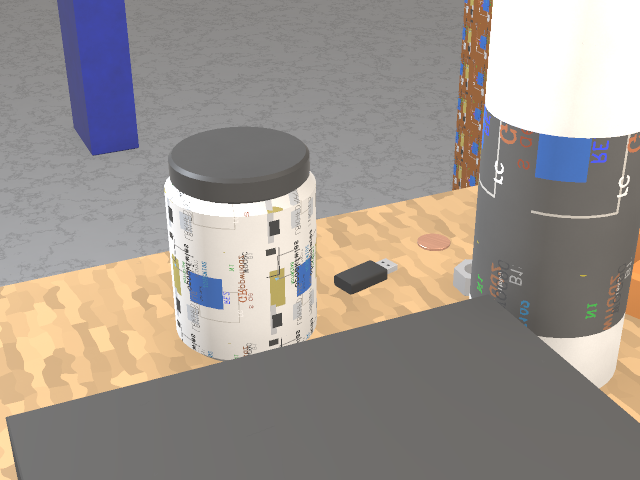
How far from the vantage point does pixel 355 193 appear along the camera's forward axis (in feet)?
8.74

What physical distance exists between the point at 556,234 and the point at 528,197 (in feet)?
0.08

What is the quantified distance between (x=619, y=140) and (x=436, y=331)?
0.13 metres

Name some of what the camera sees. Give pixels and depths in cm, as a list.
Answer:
- jar (242, 241): 52.0 cm
- coin (433, 242): 69.3 cm

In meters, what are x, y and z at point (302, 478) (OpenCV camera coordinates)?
(-0.007, 0.099, 0.397)

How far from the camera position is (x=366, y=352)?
0.48 m

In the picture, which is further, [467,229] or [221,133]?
[467,229]

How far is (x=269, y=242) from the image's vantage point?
0.53 meters

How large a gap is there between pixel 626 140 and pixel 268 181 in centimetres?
18.3

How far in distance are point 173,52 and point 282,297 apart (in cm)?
344.7

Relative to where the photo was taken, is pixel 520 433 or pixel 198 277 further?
pixel 198 277

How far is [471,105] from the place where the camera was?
2.10 meters

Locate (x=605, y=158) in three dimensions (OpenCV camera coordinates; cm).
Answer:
(13.9, -4.0, 46.7)

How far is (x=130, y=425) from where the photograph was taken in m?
0.43

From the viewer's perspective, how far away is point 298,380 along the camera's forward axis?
0.46 m

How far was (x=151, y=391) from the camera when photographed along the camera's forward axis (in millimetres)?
450

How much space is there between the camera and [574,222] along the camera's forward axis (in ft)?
1.58
